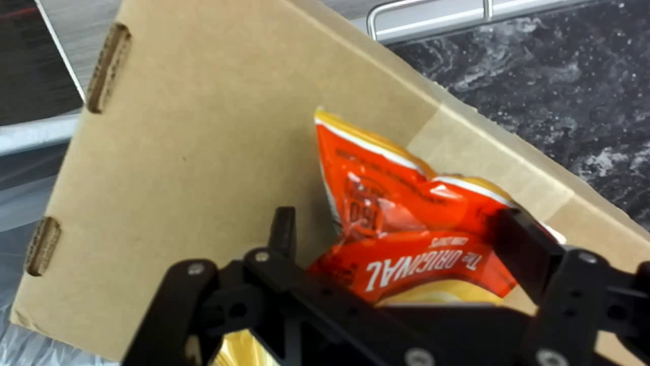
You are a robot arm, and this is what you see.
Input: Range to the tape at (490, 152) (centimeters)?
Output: About 15.4 centimeters from the camera.
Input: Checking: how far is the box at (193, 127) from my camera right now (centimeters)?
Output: I'd estimate 15.0 centimeters.
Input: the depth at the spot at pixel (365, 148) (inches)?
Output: I'd estimate 5.1 inches.
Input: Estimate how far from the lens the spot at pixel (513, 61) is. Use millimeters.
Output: It's 216 millimeters away.
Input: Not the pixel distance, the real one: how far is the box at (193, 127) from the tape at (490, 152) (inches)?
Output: I get 4.8 inches.
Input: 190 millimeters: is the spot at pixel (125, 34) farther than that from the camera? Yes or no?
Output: no
